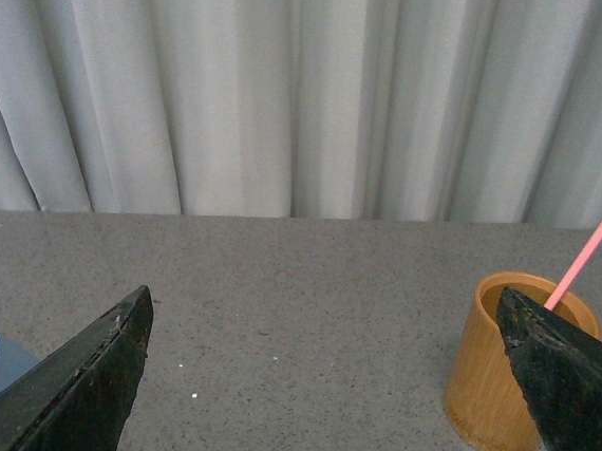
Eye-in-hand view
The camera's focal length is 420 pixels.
[request] how far is the hand from the salmon-pink chopstick at the finger tips
[reply] About 29.4 cm.
